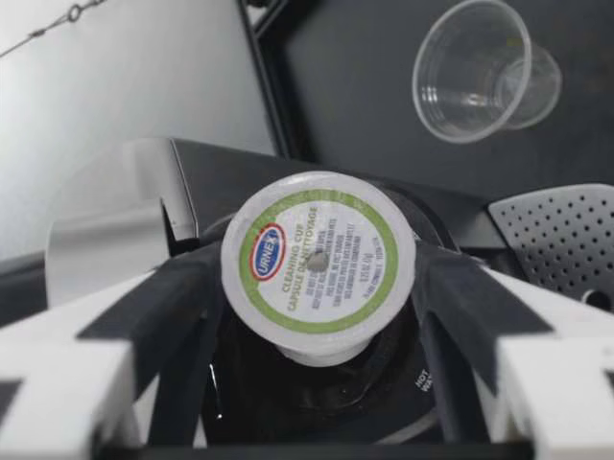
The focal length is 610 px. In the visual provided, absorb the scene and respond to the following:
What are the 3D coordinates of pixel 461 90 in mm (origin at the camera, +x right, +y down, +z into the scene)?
(95, -96, 430)

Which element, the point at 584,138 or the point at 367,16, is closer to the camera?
the point at 584,138

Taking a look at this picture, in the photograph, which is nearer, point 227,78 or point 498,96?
point 498,96

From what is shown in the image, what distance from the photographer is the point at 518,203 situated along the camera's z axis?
408 mm

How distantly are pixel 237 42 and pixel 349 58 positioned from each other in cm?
10.6

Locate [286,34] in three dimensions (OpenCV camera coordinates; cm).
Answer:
(-4.1, -20.0, 63.5)

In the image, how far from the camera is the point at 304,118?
0.61 metres

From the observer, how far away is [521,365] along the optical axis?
0.07 meters

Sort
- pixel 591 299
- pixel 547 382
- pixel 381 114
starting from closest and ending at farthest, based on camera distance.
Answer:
1. pixel 547 382
2. pixel 591 299
3. pixel 381 114

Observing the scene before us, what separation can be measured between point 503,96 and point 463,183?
7.1cm

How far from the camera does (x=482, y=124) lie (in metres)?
0.42

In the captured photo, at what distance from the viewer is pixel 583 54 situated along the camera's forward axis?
399mm

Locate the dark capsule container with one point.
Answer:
(317, 393)

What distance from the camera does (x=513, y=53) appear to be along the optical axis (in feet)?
1.43

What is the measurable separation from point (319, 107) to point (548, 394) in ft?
1.82

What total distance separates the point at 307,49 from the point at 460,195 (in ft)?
0.88

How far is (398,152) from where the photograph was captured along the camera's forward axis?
52.1cm

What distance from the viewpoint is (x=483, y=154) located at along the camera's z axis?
45.8 cm
